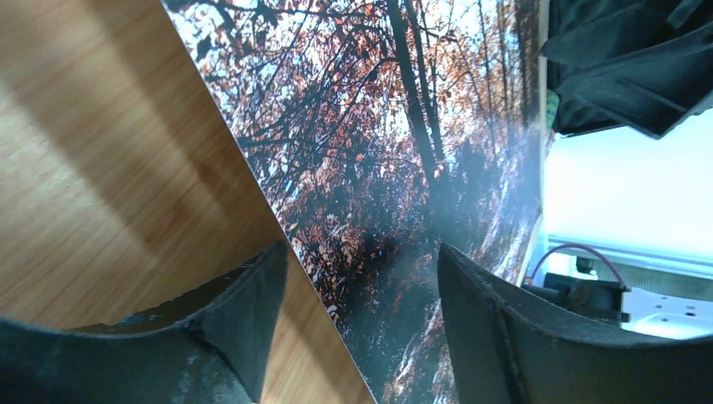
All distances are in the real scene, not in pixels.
From point (492, 256) to point (622, 219) it is 645 millimetres.
The camera depth at point (492, 256) is 286 millimetres.
The range from the camera to point (525, 30) is 273 millimetres.
From the viewpoint of this photo, point (409, 262) is 187 millimetres away.
The vector from point (525, 30) to point (147, 163) has a length of 279 millimetres.
